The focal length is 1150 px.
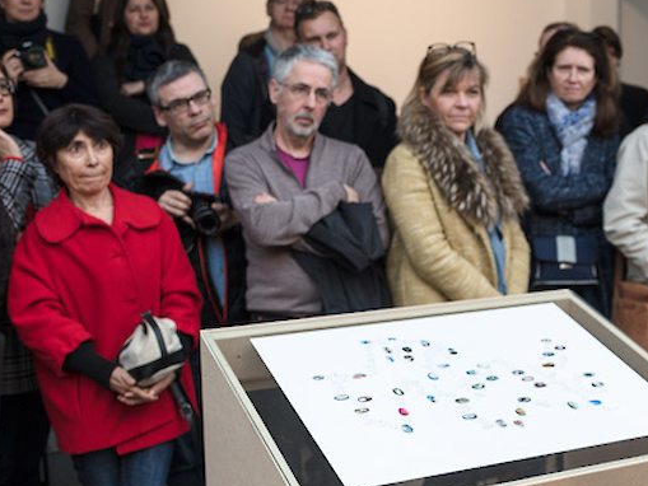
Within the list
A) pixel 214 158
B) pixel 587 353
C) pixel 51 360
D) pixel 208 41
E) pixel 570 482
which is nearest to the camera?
pixel 570 482

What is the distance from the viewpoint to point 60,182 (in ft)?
10.6

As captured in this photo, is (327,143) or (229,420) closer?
(229,420)

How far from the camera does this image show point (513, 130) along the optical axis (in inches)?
143

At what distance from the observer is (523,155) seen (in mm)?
3589

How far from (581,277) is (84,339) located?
149 cm

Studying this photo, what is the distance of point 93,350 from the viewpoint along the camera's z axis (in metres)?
2.98

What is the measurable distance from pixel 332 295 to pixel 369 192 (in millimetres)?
338

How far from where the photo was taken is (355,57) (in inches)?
277

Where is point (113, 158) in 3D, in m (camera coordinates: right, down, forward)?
(-0.57, -0.23, 3.28)

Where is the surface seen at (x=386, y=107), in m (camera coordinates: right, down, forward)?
(0.24, -0.51, 4.37)

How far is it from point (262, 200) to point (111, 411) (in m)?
0.69

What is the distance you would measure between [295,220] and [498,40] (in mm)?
4483

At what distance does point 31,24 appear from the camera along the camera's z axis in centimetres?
513

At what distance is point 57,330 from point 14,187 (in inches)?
22.1

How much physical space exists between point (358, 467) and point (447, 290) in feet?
5.07

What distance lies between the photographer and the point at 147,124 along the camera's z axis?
17.5 feet

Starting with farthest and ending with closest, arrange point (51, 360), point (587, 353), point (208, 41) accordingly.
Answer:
1. point (208, 41)
2. point (51, 360)
3. point (587, 353)

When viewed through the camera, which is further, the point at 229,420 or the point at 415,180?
the point at 415,180

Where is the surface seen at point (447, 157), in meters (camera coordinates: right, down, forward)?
(0.35, -0.24, 3.26)

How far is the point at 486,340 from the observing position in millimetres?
2121

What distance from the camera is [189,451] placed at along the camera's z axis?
11.5 ft

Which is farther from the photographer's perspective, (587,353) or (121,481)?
(121,481)
